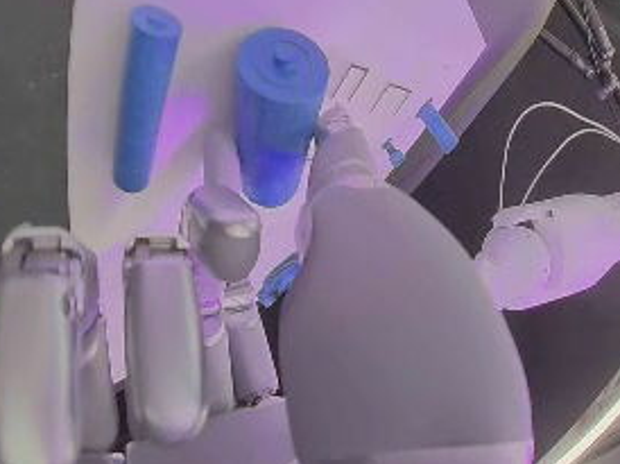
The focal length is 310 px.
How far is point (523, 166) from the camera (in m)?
0.573
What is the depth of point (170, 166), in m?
0.127
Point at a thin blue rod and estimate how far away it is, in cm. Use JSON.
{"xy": [145, 96], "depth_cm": 7.7}
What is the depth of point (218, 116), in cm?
12.5
